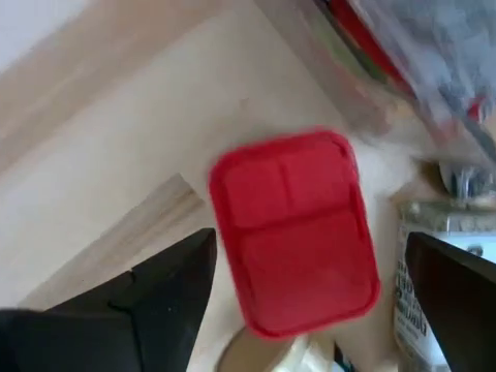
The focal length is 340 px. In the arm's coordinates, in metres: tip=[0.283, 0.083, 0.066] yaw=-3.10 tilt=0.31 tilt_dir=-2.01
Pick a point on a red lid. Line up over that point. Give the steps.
Red lid: pixel (283, 184)
Going straight down, the gripper lands at: (315, 245)
Gap right in the image ~ -0.010 m
Gap up in the image ~ 0.020 m
Image right, in the arm's axes = (cos(yaw), sin(yaw)) = (cos(-3.10), sin(-3.10)) = (-0.999, -0.042)
Image up, in the arm's axes = (-sin(yaw), cos(yaw)) = (0.042, -0.999)
Move = gap right * image right + gap up * image up = -0.010 * (-0.999, -0.042) + 0.020 * (0.042, -0.999) = (0.011, -0.020) m
Goal = tip + move = (0.283, 0.083) + (0.011, -0.020) = (0.294, 0.063) m
Distance to move = sqrt(0.011**2 + (-0.020)**2) = 0.023 m
Lined up before moving (within 0.02 m)? 0.023 >= 0.02, so no
